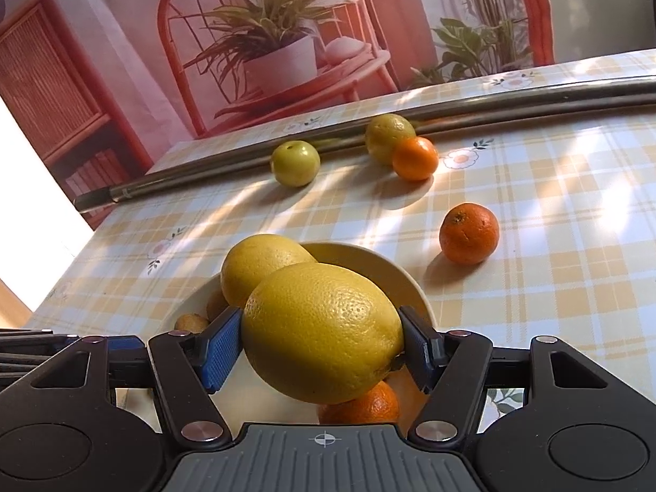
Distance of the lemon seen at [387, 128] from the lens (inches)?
13.1 inches
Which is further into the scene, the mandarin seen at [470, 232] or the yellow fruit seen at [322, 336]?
the mandarin
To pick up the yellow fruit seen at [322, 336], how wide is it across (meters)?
0.052 meters
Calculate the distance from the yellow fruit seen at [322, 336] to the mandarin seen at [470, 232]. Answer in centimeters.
14.0 centimeters
